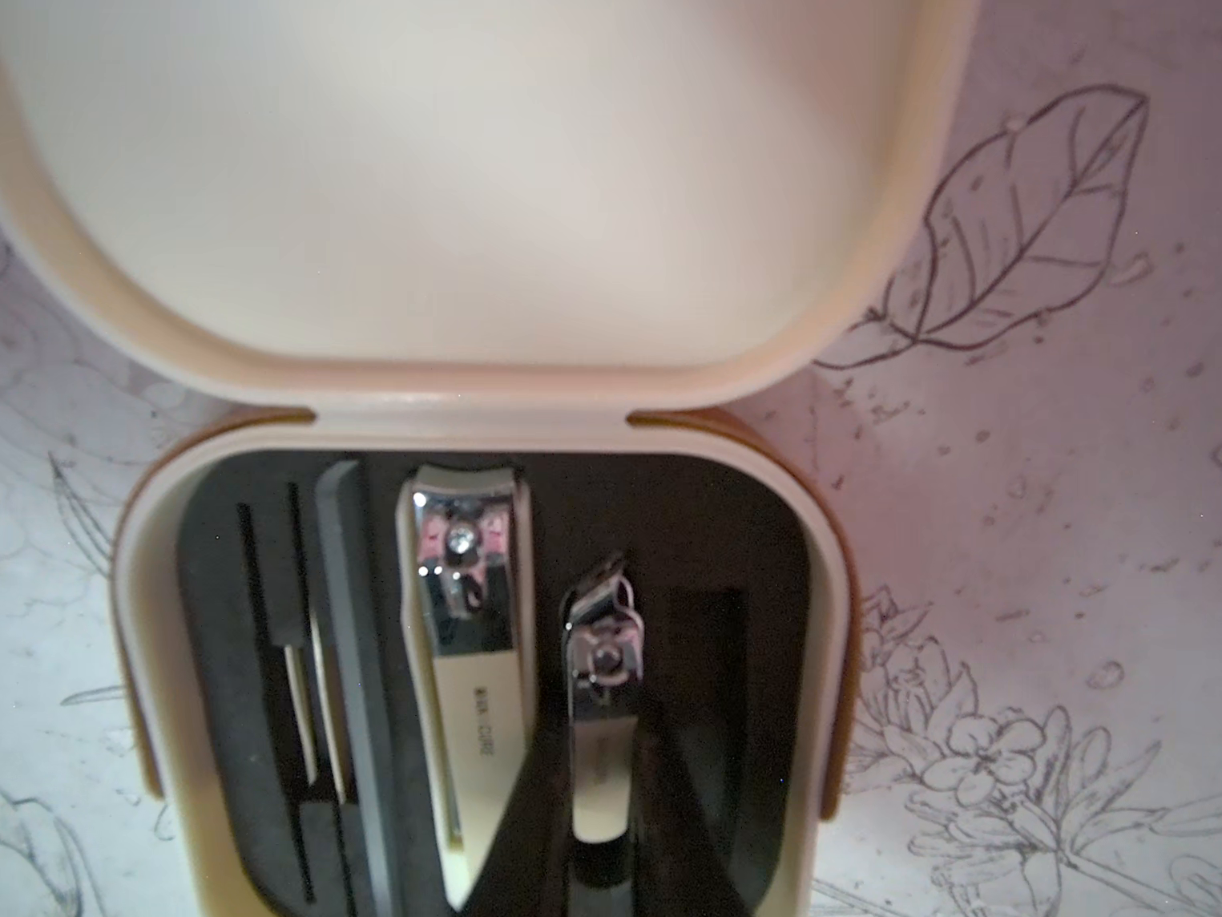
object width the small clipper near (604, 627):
1 centimetre.
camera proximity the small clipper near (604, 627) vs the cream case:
The cream case.
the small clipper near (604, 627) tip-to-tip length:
5 centimetres.
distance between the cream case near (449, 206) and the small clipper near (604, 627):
6 centimetres.
